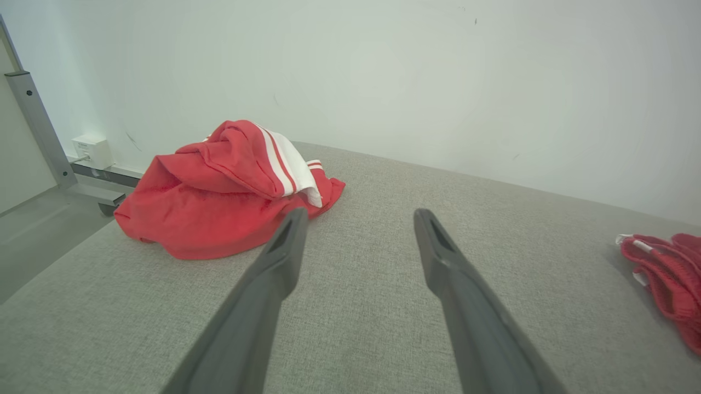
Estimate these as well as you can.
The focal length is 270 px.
[request] Give me a length estimate for the garment at (215, 196). Tell me briefly.
[reply] Maybe 15.8 centimeters.
[request] What's the grasp width for the garment at (215, 196)? Tell me briefly.
[reply] The garment at (215, 196): about 9.8 centimeters.
[request] I'd like to know which is nearer the camera: the small white box at (91, 145) or the garment at (215, 196). Tell me briefly.
[reply] It's the garment.
